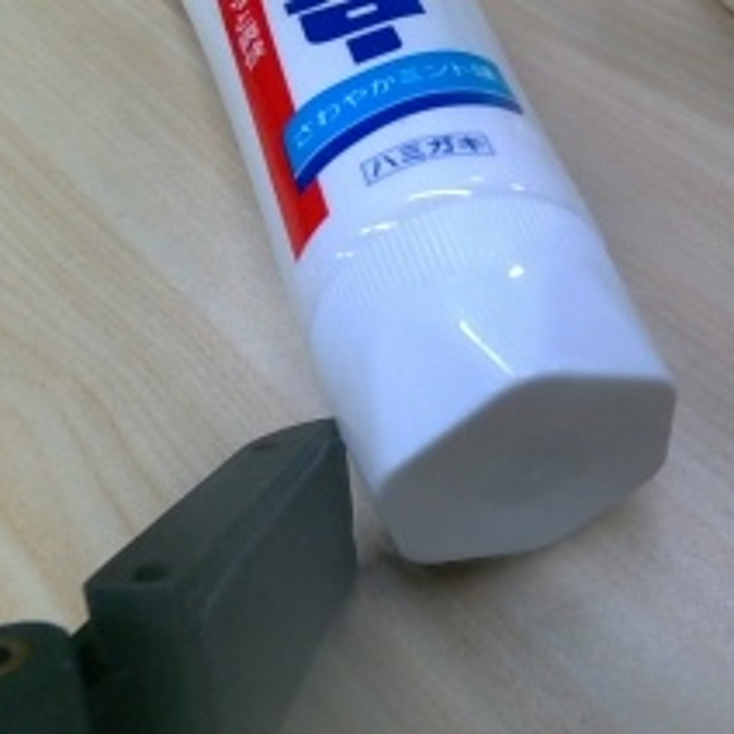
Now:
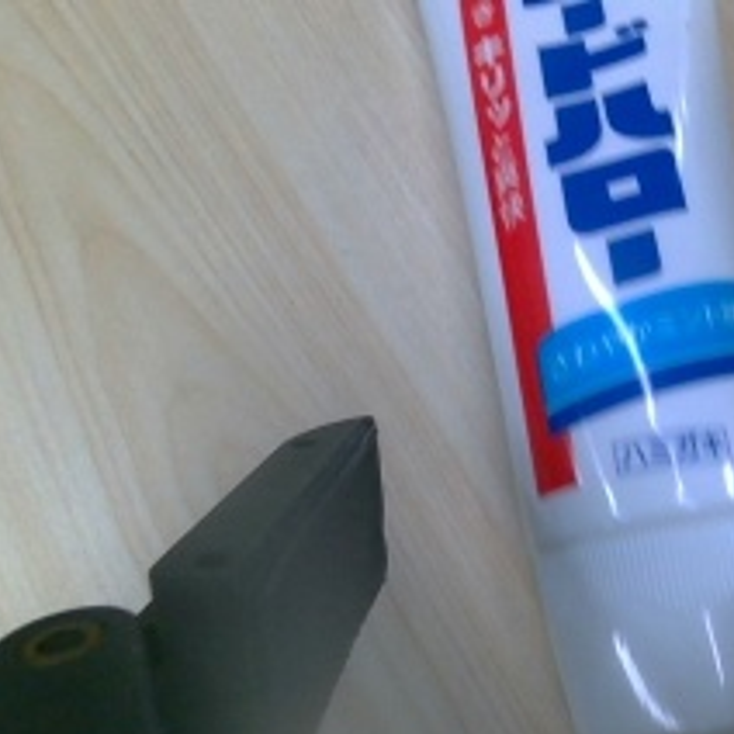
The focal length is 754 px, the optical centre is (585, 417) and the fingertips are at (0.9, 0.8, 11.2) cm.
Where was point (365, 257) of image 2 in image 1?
[142, 214]
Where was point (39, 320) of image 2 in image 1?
out of view
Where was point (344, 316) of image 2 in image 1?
[120, 267]
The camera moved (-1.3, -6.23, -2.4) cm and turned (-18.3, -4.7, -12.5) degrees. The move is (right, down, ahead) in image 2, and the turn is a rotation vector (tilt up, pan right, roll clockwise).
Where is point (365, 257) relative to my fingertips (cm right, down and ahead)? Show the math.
Match in image 1: (142, 214)
Lens distortion: small
Corrected for the turn = (142, 214) rotated by (18.3, 4.7, 12.5) degrees = (242, -165)
Disparity in y = -165 - 257 = -422 px
Pixels from centre = -165 - 417 = -582 px
Depth = (focal length × move down - pixels from centre × move ahead) / disparity = (754 × (-6.23) - (-582) × (-2.4)) / (-422) = (-4697.42 - 1396.8) / (-422) = -6094.22 / (-422) = 14.4 cm
Right of the camera = (x - centre x) × depth / focal length = (365 - 585) × 14.4 / 754 = -4.2 cm
Down from the camera = (y - centre y) × depth / focal length = (257 - 417) × 14.4 / 754 = -3.1 cm
Offset = (right, down, depth) - fingertips = (-4.2, -3.1, 14.4) - (0.9, 0.8, 11.2) = (-5.1, -3.9, 3.2) cm
Between the fingers? no
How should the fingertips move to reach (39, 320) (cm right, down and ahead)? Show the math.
Match in image 1: out of view, so can't triangulate
Depth ≈ 14.3 cm
Right of the camera ≈ -10.5 cm
Down from the camera ≈ -1.9 cm
Offset = (right, down, depth) - fingertips = (-10.5, -1.9, 14.3) - (0.9, 0.8, 11.2) = (-11.4, -2.7, 3.1) cm
Between the fingers? no
